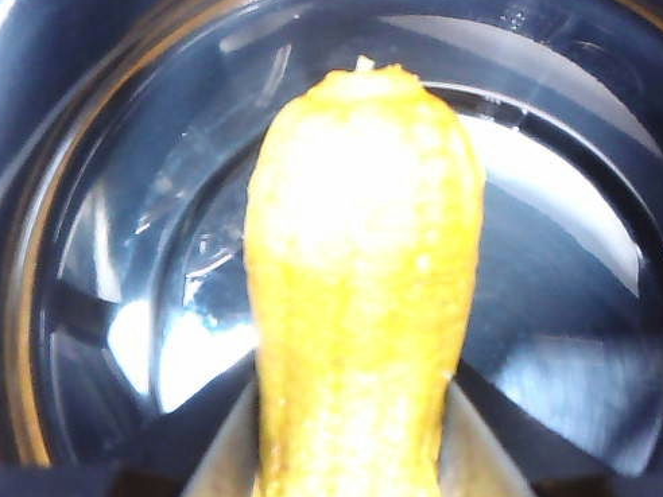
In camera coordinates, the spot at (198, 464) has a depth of 7.9 cm.
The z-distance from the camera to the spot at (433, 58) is 15.1 cm.
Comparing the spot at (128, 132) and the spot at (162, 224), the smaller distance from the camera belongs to the spot at (128, 132).
